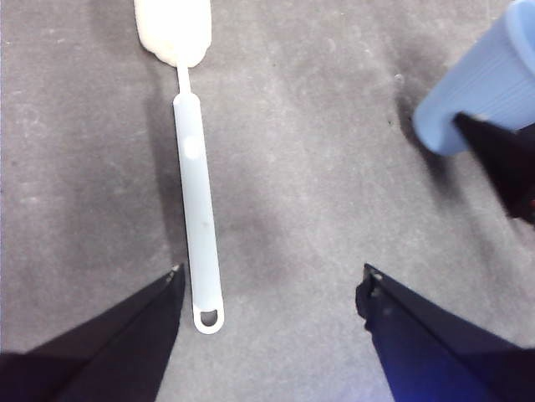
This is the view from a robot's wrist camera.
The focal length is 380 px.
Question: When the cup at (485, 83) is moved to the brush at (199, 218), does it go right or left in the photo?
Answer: left

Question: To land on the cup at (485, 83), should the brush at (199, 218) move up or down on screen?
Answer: up

